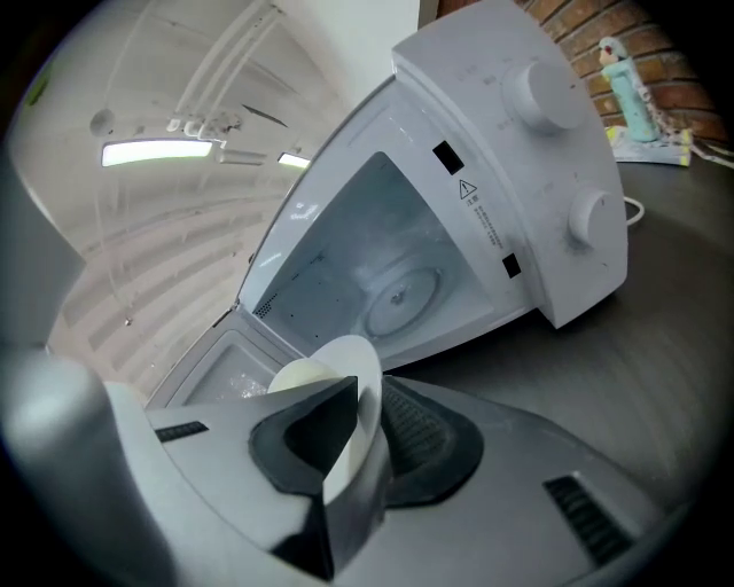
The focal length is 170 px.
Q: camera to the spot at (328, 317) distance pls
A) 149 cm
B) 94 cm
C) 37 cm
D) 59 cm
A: C)
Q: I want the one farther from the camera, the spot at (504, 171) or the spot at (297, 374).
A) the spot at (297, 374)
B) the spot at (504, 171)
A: A)
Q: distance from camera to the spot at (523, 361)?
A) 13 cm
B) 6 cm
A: A)
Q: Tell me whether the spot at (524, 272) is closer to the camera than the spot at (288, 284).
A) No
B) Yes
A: B)
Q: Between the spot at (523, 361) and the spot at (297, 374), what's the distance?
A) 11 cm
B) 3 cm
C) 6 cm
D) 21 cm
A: D)
